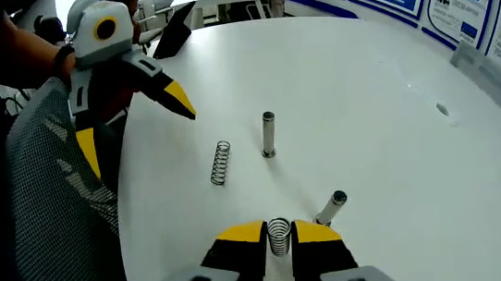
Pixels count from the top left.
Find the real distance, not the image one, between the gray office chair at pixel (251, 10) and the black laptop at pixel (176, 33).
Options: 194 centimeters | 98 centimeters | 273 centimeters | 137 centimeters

194 centimeters

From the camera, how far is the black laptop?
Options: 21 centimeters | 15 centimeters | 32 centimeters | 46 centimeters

46 centimeters

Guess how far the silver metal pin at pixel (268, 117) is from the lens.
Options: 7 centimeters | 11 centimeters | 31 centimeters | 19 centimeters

19 centimeters

